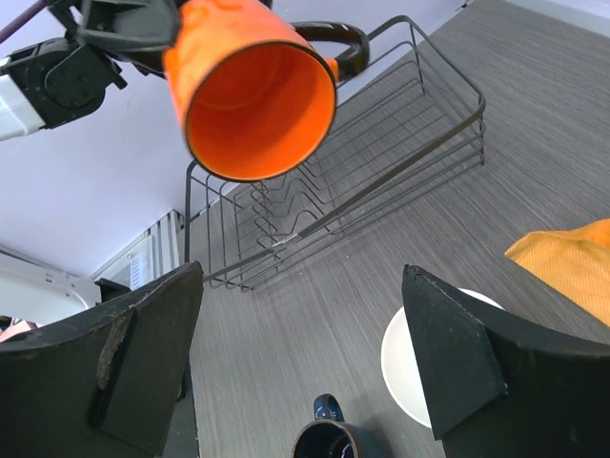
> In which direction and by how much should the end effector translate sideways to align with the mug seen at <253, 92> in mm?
Probably 33 mm to the left.
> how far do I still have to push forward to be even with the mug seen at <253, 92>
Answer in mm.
145 mm forward.
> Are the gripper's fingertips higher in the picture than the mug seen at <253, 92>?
No.
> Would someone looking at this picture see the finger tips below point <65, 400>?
No.
